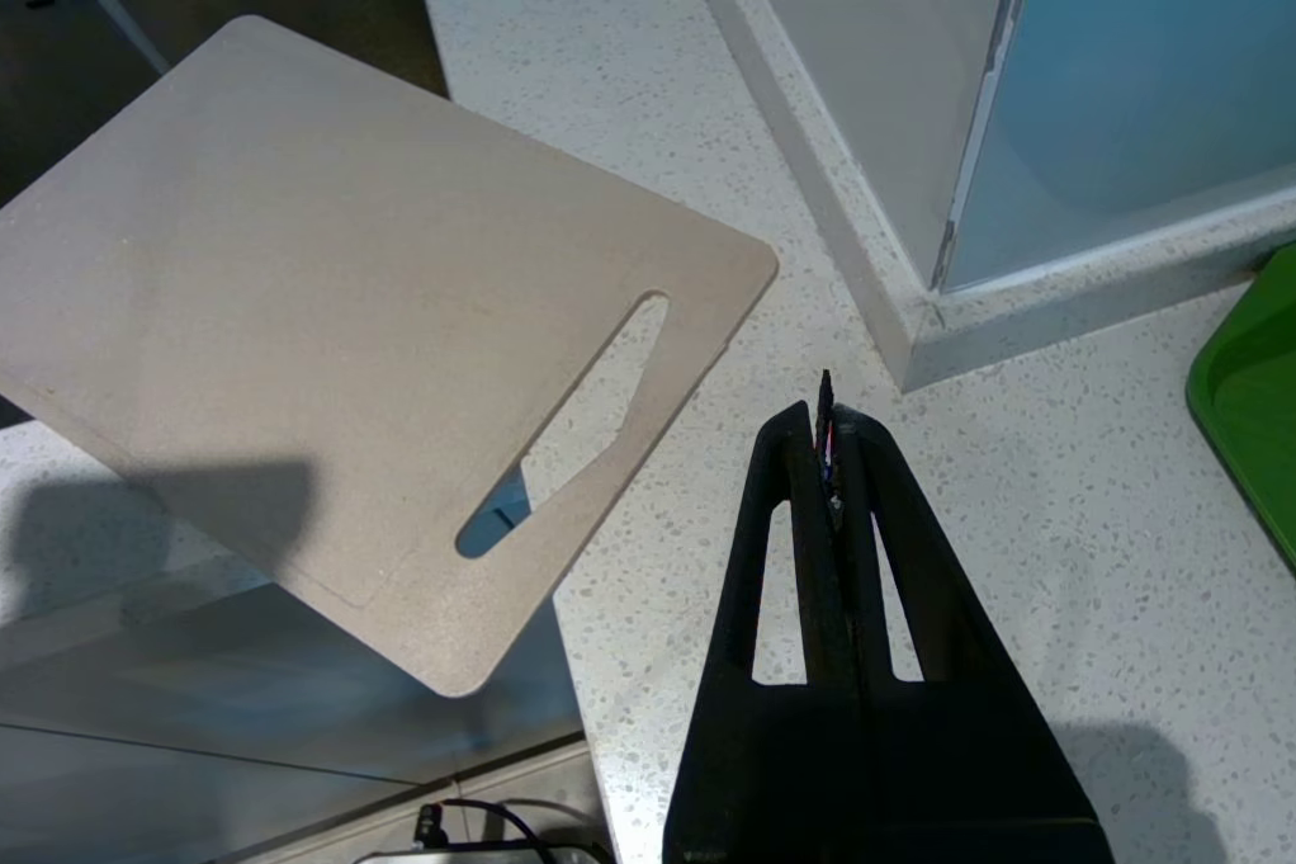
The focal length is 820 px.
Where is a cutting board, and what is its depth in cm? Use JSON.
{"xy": [302, 293], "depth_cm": 39.0}
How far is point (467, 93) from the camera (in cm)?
44.6
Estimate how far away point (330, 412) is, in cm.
36.3
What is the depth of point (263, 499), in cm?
34.9
